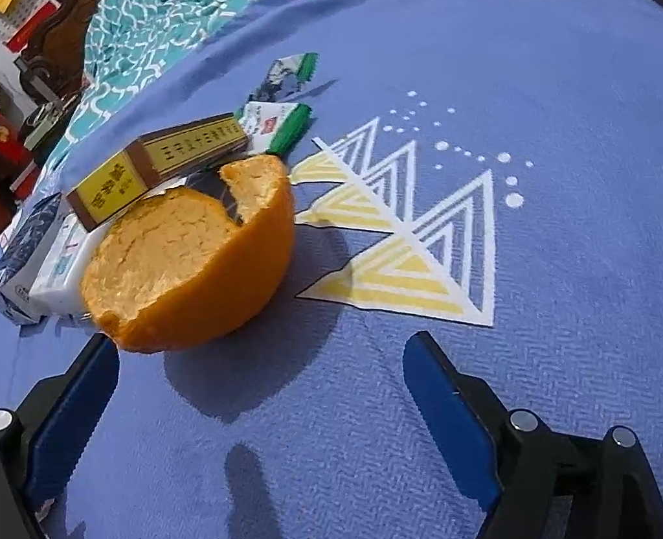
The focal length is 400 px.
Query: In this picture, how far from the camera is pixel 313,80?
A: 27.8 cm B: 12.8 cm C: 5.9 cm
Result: A
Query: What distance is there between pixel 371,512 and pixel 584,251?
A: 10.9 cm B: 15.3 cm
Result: A
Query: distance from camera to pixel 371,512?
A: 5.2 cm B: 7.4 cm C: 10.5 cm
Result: C
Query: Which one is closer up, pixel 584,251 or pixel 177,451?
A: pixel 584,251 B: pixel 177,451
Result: A
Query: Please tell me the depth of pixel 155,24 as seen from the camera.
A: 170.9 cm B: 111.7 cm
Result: B
